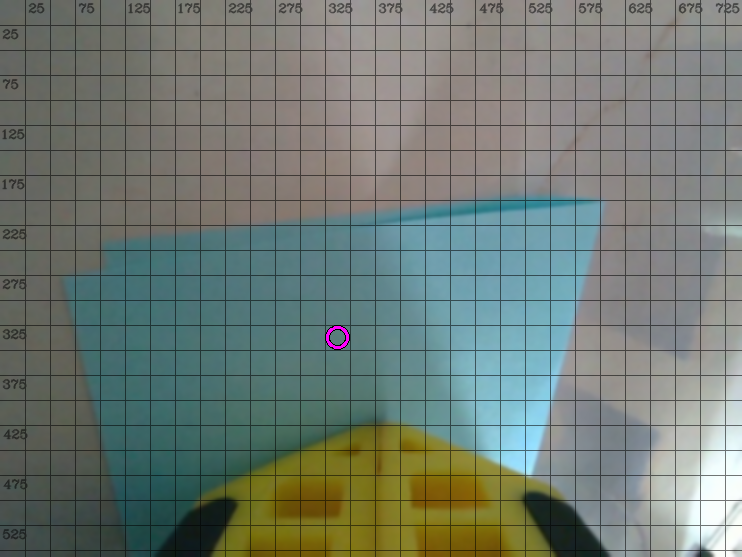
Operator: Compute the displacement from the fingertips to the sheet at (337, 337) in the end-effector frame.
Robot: 0.7 centimeters left, 2.9 centimeters up and 0.3 centimeters back from the fingertips.
